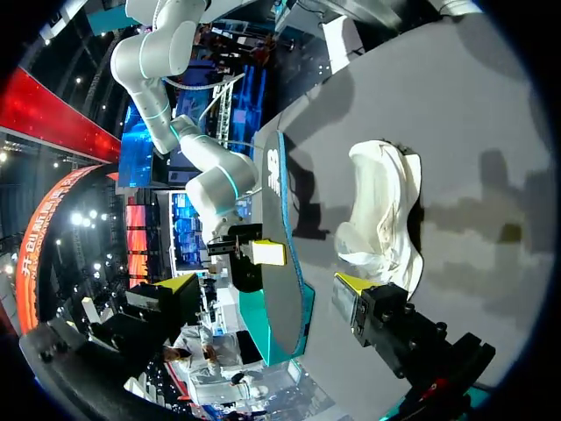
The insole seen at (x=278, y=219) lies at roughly 19.3 cm from the camera.
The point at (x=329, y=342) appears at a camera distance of 41.6 cm.
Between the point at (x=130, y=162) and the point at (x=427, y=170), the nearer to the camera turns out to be the point at (x=427, y=170).
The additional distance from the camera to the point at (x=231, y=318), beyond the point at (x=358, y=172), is 392.5 cm.
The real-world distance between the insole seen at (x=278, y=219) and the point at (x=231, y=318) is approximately 503.1 cm.
